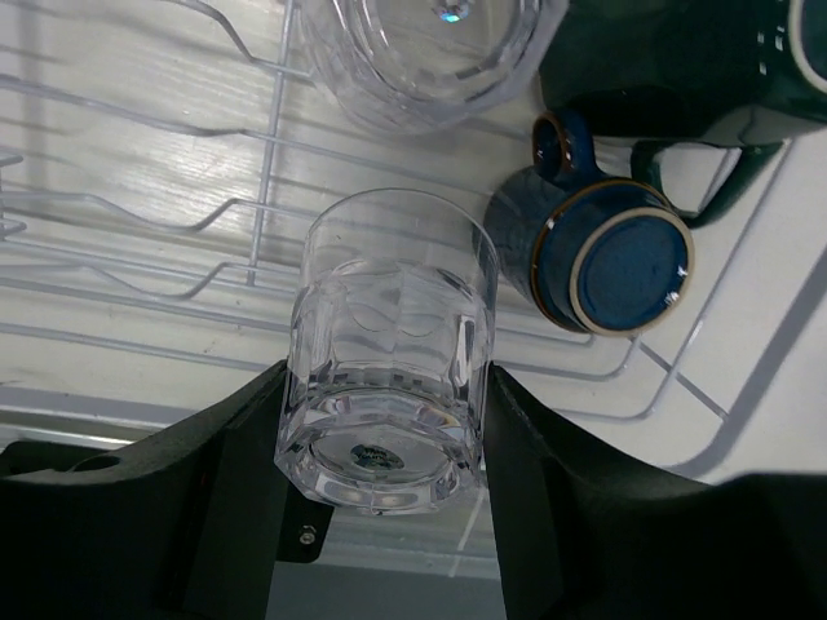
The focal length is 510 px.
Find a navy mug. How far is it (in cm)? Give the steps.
Pixel: (592, 244)
Edges: (526, 297), (636, 181)
Size in pixels = √((636 − 526)² + (297 − 181)²) = 160 px
True size ≈ 5.9 cm
Distance from the camera = focal length × true size ÷ size in pixels = 510 × 5.9 ÷ 160 = 18.8 cm
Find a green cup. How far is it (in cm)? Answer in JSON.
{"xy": [728, 74], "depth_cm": 14.0}
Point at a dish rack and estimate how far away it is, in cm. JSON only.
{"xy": [176, 154], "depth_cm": 24.3}
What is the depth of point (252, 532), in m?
0.102
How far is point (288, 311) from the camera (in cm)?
28.6
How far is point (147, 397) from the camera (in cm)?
29.9
